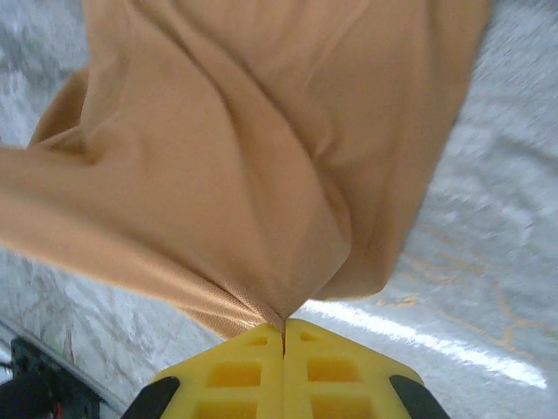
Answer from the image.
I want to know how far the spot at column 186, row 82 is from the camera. 244 mm.
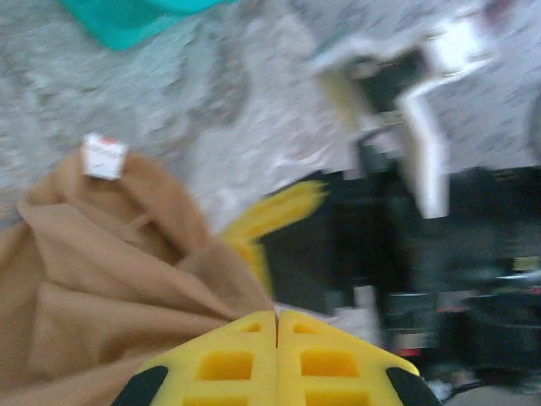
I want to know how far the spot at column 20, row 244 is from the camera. 197 mm.
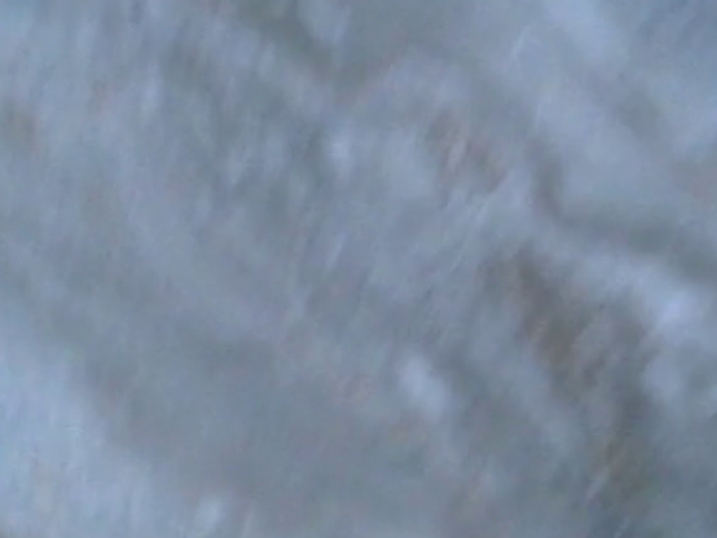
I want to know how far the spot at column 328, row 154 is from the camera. 451 mm.
